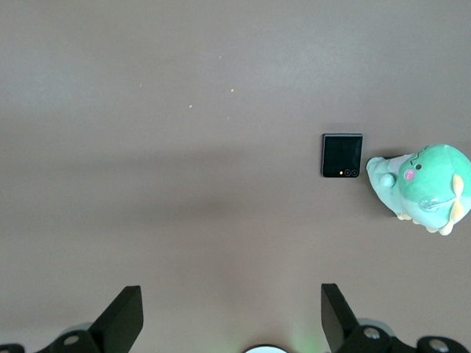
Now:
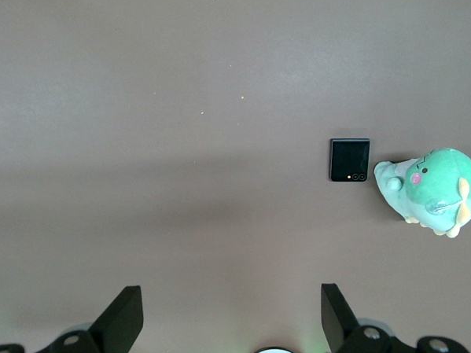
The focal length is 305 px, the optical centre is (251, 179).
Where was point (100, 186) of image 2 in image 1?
[84, 182]
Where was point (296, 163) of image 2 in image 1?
[288, 158]
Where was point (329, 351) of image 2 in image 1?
on the gripper
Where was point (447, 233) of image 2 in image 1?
[439, 230]
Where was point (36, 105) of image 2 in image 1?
[14, 97]
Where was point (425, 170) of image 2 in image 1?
[418, 167]
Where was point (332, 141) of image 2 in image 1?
[324, 136]
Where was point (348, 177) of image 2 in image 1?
[340, 173]
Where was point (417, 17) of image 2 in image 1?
[412, 9]
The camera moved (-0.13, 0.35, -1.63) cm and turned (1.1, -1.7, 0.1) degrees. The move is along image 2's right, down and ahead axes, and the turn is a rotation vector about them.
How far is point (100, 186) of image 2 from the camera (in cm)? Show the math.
Match in image 1: (84, 182)
Lens distortion: small
Without the rotation = (84, 182) rotated by (-1.1, 1.7, -0.1) degrees = (96, 188)
Parallax in x = 96 − 100 = -4 px, too small to triangulate
Depth by eye ≈ 63.1 cm
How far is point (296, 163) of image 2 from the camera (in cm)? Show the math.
Match in image 1: (288, 158)
Lens distortion: small
Without the rotation = (288, 158) rotated by (-1.1, 1.7, -0.1) degrees = (297, 164)
Parallax in x = 297 − 296 = 1 px, too small to triangulate
Depth by eye ≈ 60.1 cm
